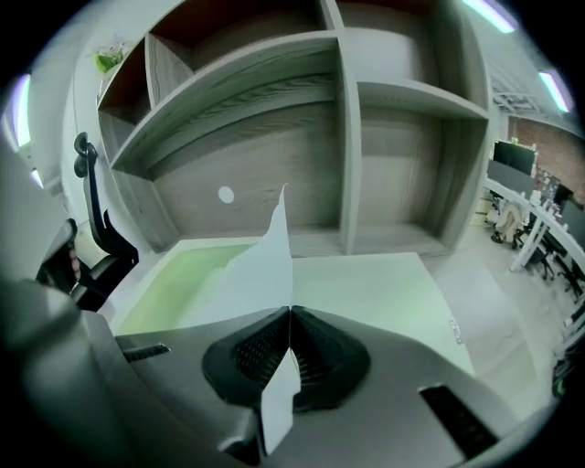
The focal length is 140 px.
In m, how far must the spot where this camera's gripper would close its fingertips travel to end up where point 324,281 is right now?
0.121

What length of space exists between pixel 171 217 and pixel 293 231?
49.1 cm

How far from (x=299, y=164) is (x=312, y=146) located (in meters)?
0.048

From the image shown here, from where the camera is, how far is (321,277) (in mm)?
219

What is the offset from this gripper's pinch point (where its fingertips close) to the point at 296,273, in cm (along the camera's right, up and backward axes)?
(1.3, -1.2, -12.8)

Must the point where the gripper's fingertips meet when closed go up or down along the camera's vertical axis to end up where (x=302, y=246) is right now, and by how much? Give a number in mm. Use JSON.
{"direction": "up", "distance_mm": 31}

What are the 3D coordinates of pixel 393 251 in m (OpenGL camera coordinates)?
(0.205, -0.032, -0.245)

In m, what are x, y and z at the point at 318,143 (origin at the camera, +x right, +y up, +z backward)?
(0.053, 0.194, -0.253)

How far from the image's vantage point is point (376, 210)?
1.027 feet

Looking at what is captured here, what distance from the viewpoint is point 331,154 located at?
26.2 centimetres

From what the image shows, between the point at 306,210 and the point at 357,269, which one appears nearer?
the point at 357,269

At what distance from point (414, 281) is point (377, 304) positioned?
0.080 meters

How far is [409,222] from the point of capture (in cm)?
31.2

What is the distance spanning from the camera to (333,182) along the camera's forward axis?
29.8 cm

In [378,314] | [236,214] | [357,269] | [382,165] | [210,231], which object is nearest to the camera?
[378,314]

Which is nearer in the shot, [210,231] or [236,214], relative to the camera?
[236,214]

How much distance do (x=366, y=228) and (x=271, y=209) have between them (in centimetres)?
25.2

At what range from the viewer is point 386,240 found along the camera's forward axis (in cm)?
27.5

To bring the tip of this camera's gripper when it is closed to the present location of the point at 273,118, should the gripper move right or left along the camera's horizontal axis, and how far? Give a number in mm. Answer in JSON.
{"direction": "left", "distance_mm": 33}

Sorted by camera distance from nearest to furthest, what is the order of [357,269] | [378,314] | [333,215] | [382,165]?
[378,314] < [357,269] < [382,165] < [333,215]

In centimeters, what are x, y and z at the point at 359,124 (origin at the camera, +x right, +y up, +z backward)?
(7.8, 13.1, -12.7)

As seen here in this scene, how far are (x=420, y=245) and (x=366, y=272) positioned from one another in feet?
0.569

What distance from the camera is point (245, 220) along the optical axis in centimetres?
39.6

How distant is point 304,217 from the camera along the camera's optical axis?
1.181ft

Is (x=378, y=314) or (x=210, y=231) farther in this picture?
(x=210, y=231)

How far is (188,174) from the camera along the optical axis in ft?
1.071

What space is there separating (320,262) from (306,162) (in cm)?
21.4
